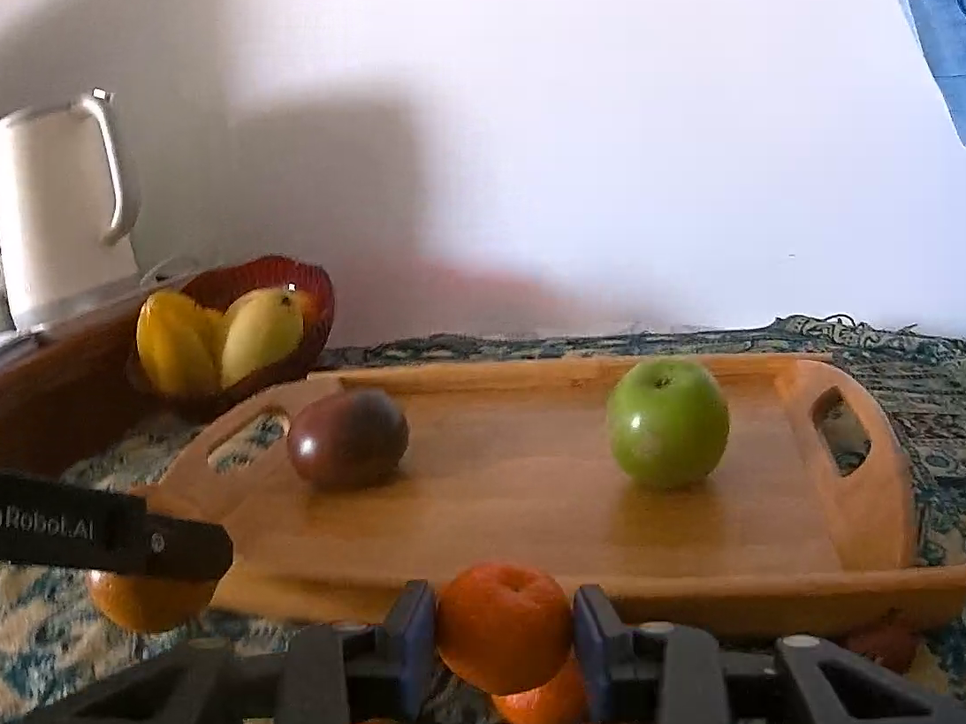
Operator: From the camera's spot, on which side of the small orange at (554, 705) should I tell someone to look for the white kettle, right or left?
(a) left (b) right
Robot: a
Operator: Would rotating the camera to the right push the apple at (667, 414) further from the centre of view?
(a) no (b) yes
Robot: a
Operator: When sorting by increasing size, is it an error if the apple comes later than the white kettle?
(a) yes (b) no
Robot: a
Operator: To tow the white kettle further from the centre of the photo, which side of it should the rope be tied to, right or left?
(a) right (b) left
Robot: b
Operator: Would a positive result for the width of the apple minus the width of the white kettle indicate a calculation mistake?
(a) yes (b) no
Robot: a
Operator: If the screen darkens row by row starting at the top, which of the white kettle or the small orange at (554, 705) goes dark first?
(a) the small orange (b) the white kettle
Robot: b
